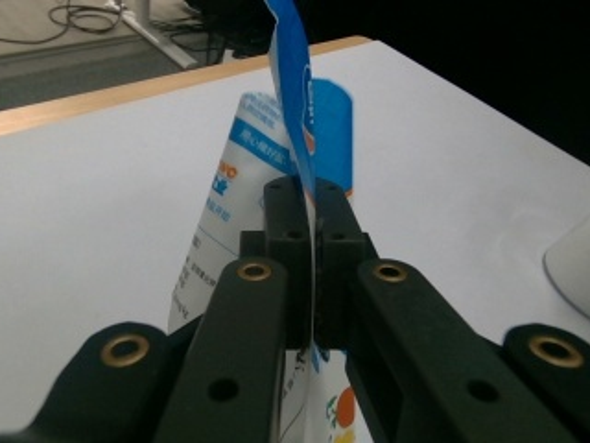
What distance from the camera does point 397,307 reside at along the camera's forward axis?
69mm

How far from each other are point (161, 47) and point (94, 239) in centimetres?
172.9

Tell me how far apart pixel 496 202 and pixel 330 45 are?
0.329 m

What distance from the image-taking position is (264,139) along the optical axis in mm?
125

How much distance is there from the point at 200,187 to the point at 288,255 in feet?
0.688

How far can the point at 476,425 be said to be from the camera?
0.047 metres

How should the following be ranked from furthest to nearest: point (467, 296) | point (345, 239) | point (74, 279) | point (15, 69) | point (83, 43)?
point (83, 43) → point (15, 69) → point (467, 296) → point (74, 279) → point (345, 239)

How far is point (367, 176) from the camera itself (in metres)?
0.349

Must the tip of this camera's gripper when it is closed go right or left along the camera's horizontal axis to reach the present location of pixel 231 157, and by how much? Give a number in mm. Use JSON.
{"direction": "left", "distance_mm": 20}

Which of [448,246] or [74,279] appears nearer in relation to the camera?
[74,279]

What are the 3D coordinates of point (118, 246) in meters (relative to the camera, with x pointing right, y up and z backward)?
(-0.104, -0.015, -0.229)

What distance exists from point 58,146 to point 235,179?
7.93 inches

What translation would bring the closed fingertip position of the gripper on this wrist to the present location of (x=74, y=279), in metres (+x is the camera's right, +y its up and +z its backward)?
(-0.117, -0.036, -0.099)

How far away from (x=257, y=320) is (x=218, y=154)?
264 mm

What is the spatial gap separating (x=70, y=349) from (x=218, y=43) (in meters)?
1.999

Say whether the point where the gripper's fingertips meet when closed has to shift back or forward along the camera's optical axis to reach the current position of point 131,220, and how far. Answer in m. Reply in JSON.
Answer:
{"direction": "forward", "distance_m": 0.137}

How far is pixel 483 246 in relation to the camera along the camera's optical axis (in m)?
0.329

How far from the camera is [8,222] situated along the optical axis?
218mm

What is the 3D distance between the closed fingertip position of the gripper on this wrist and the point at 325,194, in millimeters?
10

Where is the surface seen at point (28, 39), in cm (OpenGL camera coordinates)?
(-103.3, 70.5, -148.4)

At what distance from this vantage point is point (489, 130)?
18.91 inches

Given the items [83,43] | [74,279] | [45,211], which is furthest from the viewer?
[83,43]

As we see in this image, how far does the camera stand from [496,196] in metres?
0.386

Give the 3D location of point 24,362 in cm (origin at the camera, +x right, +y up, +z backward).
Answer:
(-12.3, -6.4, -17.4)

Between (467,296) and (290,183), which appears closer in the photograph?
(290,183)

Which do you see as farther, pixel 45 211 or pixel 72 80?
pixel 72 80

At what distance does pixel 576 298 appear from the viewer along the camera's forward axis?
305 millimetres
